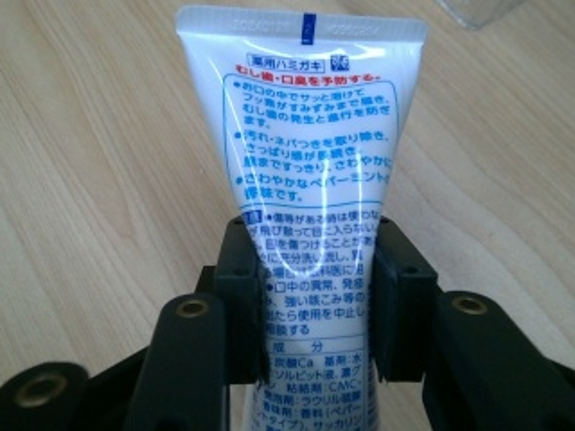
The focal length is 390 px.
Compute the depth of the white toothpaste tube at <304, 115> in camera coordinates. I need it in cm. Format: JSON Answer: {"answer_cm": 8.1}
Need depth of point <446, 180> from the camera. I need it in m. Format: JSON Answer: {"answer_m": 0.163}
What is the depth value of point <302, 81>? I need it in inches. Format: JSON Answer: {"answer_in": 3.2}
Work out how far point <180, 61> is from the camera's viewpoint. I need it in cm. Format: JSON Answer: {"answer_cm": 17.7}
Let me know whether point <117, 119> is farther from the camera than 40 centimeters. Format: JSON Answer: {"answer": false}
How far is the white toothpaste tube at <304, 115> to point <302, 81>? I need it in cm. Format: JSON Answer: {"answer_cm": 0.7}
